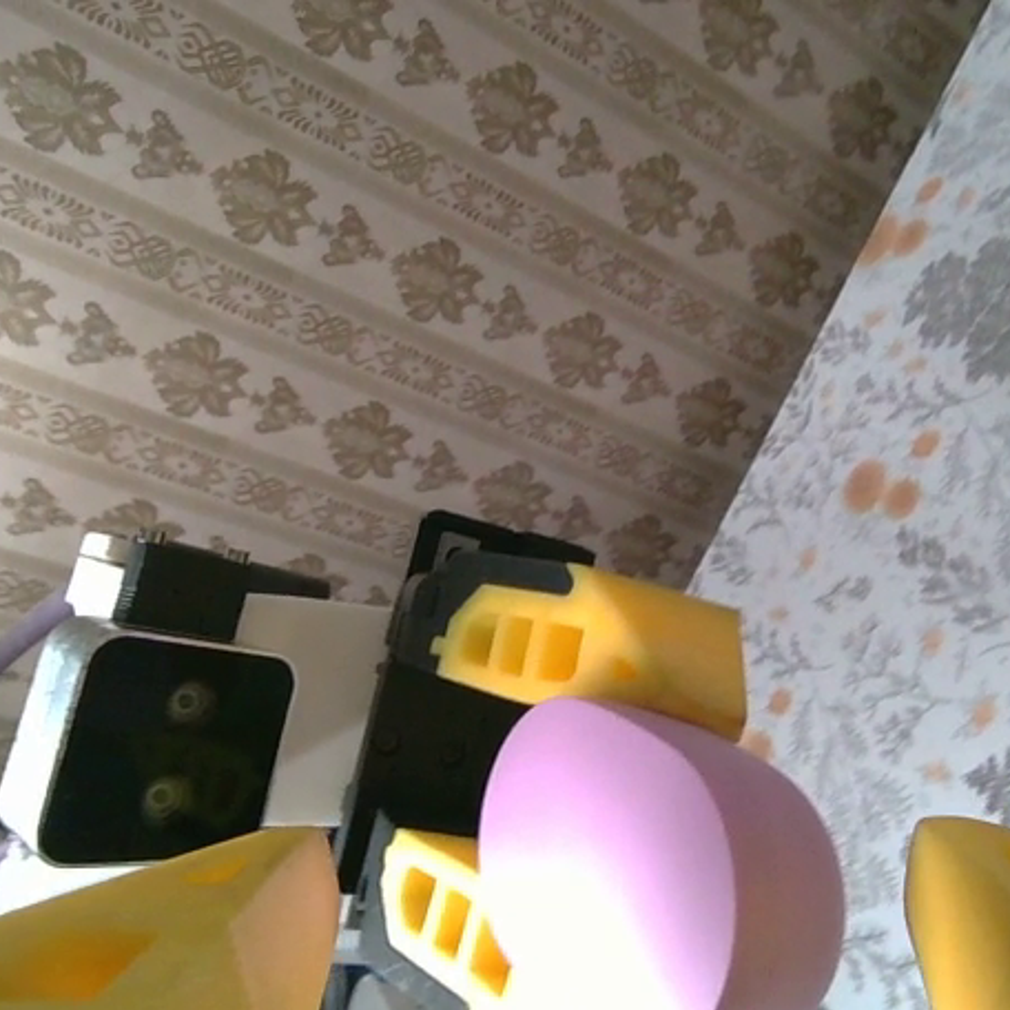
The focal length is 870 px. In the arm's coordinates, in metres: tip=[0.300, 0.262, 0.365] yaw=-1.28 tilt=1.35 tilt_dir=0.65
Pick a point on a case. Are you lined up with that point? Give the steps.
Case: at (661, 887)
Going straight down, the gripper lands at: (640, 864)
Error right in the picture ≈ 0.001 m
Error up in the picture ≈ -0.002 m
Picture right, in the arm's axes = (cos(yaw), sin(yaw)) = (cos(-1.28), sin(-1.28)) = (0.287, -0.958)
Picture up, in the arm's axes = (-sin(yaw), cos(yaw)) = (0.958, 0.287)
Move = error right · picture right + error up · picture up = 0.001 · (0.287, -0.958) + (-0.002) · (0.958, 0.287) = (-0.002, -0.002) m
New position = tip + move = (0.300, 0.262) + (-0.002, -0.002) = (0.298, 0.260) m
Length of the move = √((-0.002)² + (-0.002)²) = 0.003 m
Lined up (within 0.02 m)? 0.003 < 0.02, so yes
